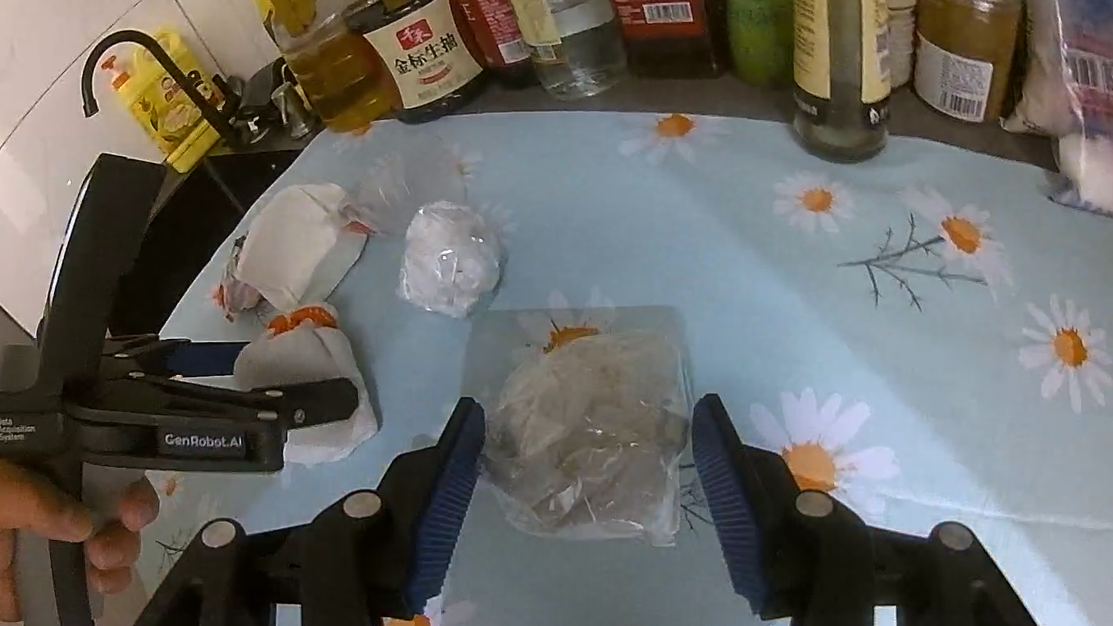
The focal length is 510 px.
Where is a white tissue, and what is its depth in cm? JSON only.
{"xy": [455, 254], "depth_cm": 21.3}
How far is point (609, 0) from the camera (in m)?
0.29
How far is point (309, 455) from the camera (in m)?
0.21
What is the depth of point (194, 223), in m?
0.64
